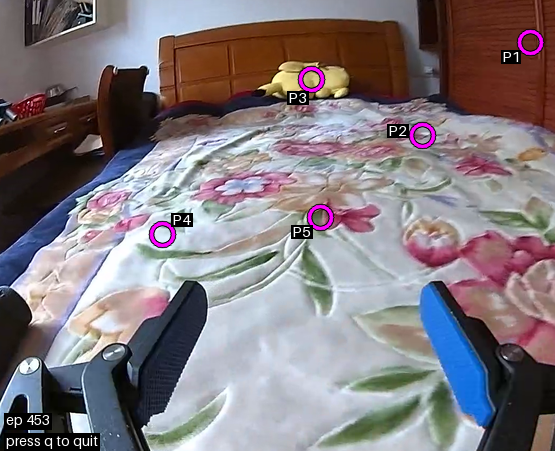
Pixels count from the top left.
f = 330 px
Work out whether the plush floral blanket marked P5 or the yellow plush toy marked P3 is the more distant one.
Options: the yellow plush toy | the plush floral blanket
the yellow plush toy
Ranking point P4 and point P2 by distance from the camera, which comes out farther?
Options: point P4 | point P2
point P2
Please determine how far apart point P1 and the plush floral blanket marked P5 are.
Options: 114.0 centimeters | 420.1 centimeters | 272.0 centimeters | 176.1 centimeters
114.0 centimeters
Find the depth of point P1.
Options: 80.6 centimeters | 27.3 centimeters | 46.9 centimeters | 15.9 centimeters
80.6 centimeters
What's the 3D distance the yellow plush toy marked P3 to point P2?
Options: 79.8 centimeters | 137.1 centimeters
79.8 centimeters
